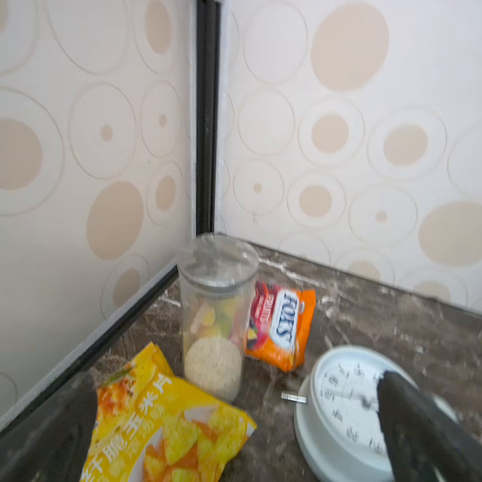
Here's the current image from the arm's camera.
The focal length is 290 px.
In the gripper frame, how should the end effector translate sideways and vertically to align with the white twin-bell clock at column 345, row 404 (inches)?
Right 3.9 inches and down 6.4 inches
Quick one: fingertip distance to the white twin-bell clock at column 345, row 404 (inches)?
Approx. 8.5 inches
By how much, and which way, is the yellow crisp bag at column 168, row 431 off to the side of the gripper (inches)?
Left 2.2 inches
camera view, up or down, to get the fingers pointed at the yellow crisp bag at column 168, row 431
Down
